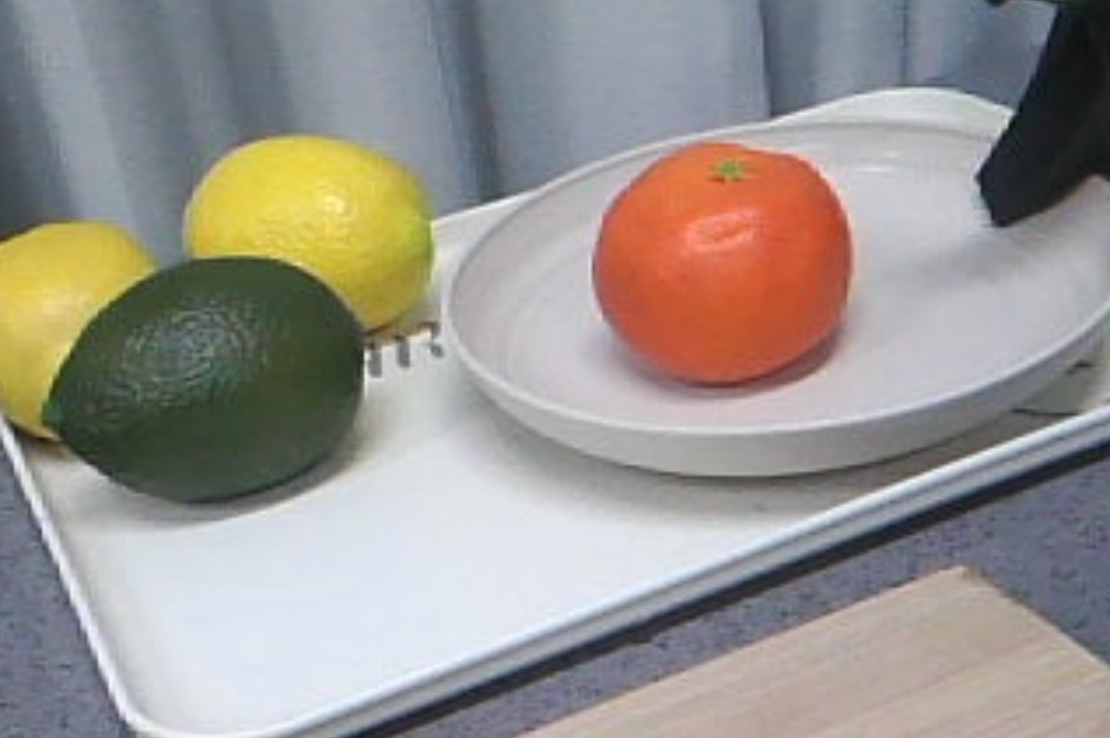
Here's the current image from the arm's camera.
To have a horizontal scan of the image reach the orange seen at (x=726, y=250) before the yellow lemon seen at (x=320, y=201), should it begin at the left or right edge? Right.
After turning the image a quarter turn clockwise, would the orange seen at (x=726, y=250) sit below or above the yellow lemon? Below.
